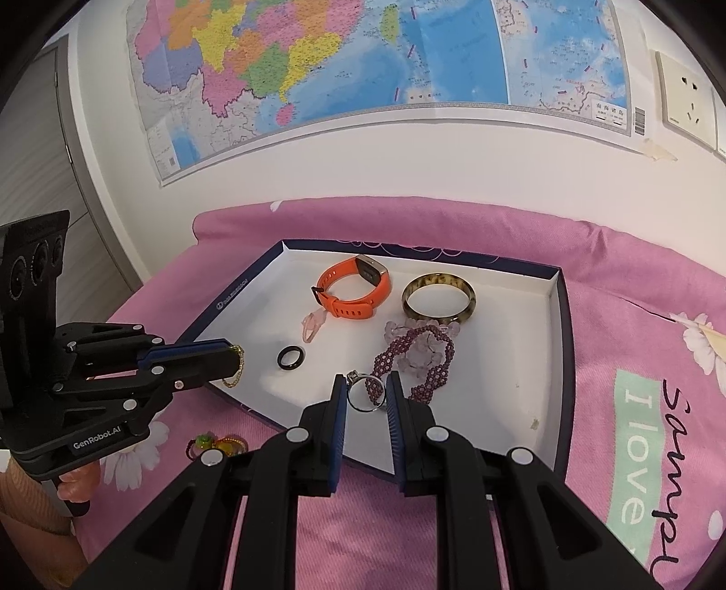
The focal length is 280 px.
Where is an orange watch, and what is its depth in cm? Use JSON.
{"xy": [361, 308], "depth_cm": 22.1}
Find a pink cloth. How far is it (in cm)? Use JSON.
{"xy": [364, 537], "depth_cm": 11.1}
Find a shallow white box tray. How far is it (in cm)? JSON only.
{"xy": [507, 394], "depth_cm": 15.8}
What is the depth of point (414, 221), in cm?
30.5
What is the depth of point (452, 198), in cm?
29.4
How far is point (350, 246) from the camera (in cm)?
27.7
